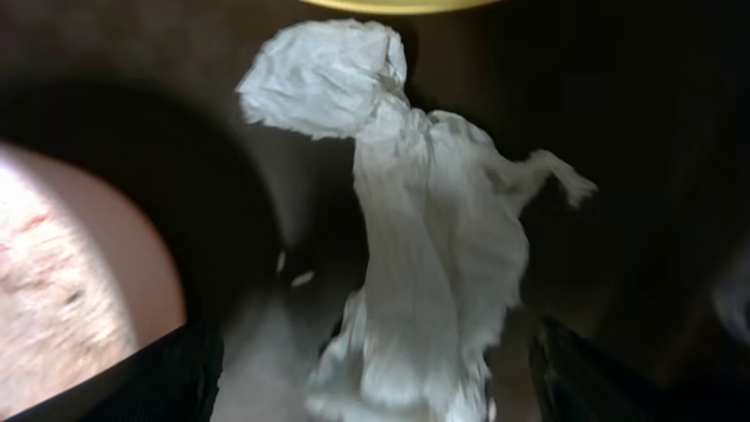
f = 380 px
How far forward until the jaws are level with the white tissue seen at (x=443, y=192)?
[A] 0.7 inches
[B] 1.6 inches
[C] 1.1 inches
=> C
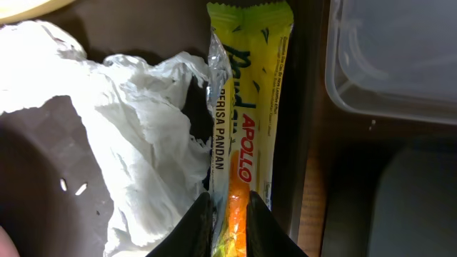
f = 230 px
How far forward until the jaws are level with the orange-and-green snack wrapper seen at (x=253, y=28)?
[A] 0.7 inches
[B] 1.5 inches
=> B
